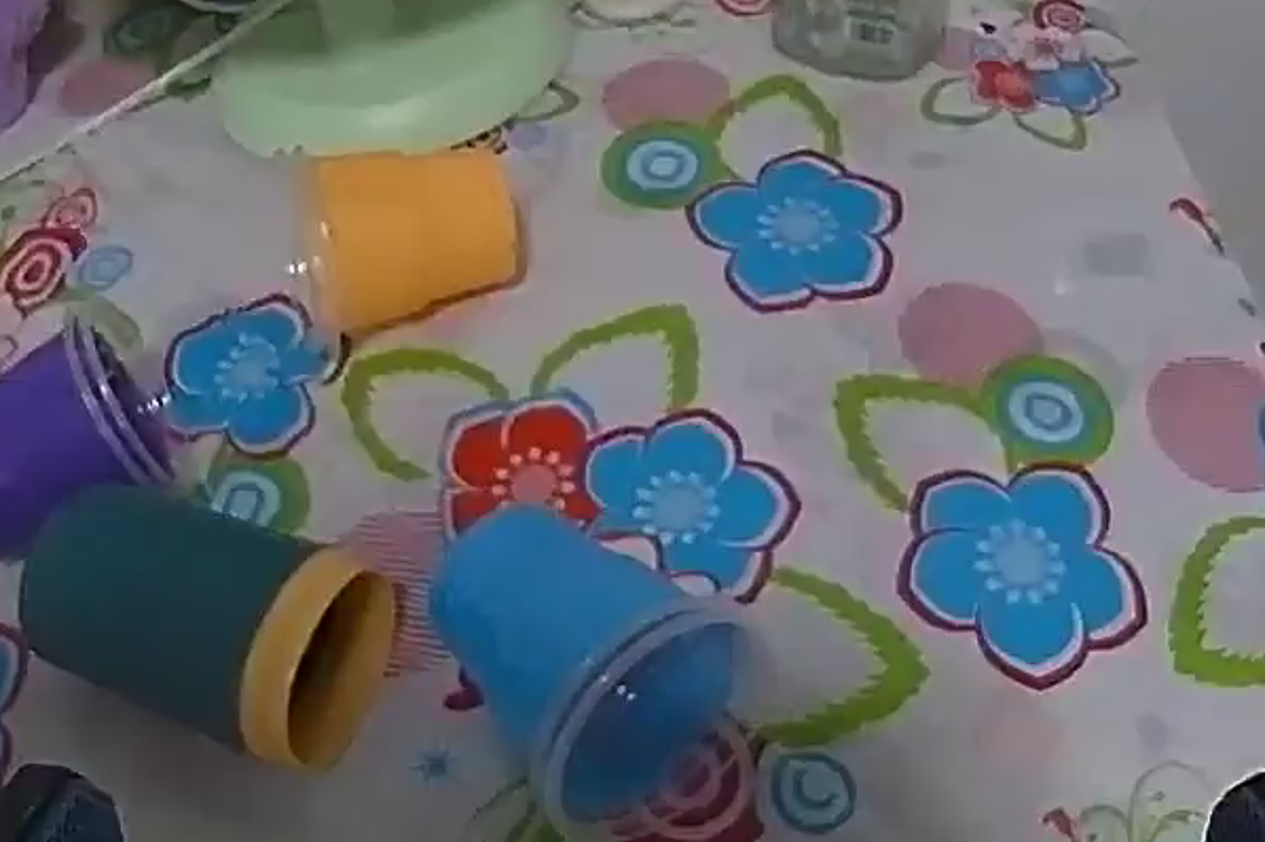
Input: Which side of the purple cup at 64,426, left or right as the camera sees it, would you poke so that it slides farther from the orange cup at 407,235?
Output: right
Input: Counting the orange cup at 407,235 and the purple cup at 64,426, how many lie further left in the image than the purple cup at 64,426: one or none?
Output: none
